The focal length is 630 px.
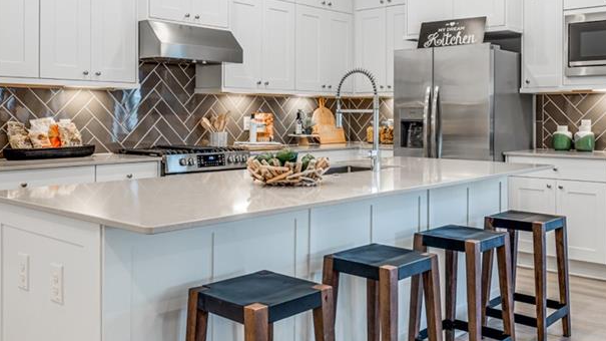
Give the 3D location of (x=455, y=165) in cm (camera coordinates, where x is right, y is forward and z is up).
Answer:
(87, 366, 3)

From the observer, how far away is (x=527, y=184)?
5044mm

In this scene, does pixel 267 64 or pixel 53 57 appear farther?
pixel 267 64

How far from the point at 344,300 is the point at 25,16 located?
269 cm

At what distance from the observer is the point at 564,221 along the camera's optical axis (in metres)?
3.46

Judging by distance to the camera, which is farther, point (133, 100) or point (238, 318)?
point (133, 100)

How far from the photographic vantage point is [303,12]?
5855 mm

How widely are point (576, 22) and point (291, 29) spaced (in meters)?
2.38

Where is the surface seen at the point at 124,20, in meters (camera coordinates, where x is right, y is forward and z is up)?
(-1.27, 4.40, 1.06)

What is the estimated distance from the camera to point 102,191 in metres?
2.41

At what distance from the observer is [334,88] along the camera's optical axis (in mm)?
6256

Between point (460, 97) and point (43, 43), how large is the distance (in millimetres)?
3122

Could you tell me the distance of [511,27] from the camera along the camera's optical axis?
16.8ft

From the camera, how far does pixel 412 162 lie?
3830 mm

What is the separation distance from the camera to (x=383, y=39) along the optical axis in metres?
6.19

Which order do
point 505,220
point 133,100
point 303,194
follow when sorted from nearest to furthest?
1. point 303,194
2. point 505,220
3. point 133,100

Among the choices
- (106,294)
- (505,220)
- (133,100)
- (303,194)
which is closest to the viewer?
(106,294)

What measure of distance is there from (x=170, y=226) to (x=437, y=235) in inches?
62.8

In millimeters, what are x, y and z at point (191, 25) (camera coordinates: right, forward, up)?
(-848, 4733, 1103)

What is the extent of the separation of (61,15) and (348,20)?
124 inches

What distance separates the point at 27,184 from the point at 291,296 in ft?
7.39

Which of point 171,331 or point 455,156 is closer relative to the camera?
point 171,331

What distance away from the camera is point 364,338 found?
2.92 metres
